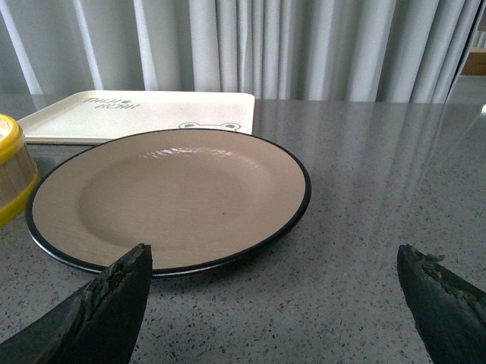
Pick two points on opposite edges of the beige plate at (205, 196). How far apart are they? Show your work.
Physical size ≈ 20.4 cm
Edges: (27, 217), (310, 188)
Size in pixels = √((310 − 27)² + (217 − 188)²) = 284 px
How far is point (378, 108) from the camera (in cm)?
63.9
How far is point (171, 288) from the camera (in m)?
0.210
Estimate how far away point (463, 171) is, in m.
0.380
